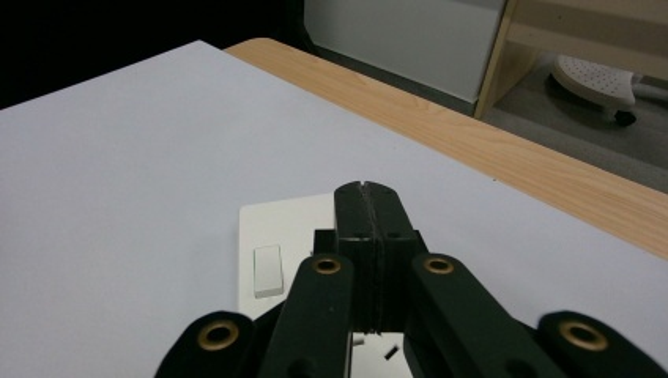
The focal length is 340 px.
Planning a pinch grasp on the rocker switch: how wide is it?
1.4 centimeters
